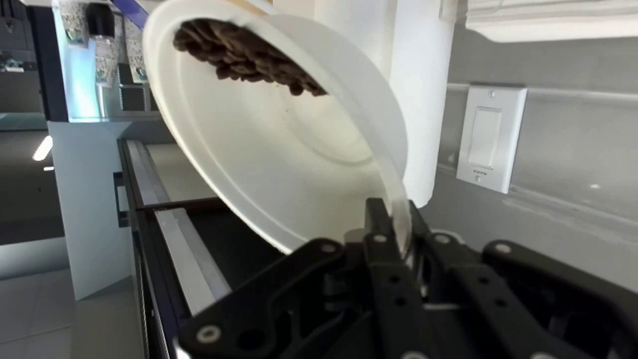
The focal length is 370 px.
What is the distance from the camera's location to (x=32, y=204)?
3.870 m

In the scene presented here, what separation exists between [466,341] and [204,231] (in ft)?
3.196

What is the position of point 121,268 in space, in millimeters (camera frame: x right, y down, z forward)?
(-1241, 540, 2273)

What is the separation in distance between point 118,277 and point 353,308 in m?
2.590

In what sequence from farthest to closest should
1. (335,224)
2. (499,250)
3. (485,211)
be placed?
1. (485,211)
2. (335,224)
3. (499,250)

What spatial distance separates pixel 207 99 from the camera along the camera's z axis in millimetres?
212

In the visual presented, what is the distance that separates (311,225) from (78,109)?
1731 mm

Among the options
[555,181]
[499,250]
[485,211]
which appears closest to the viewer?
[499,250]

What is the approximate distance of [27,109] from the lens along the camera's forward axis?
5186 mm

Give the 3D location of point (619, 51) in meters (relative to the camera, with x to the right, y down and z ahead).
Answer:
(0.254, -0.111, 0.312)

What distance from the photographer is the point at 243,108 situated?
0.743 ft

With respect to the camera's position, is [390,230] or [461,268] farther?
[390,230]

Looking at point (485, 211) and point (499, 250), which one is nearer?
point (499, 250)

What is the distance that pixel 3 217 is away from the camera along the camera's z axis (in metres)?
3.621

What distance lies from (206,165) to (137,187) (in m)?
1.188

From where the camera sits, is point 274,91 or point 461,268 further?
point 274,91

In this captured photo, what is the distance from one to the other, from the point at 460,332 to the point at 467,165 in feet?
1.300

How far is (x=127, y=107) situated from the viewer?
166.6cm

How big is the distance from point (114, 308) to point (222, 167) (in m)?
2.488

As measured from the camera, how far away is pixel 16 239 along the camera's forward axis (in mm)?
2807

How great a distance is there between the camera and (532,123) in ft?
1.248

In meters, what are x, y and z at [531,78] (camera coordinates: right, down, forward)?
(0.215, -0.105, 0.375)

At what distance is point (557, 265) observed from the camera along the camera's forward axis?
4.38 inches
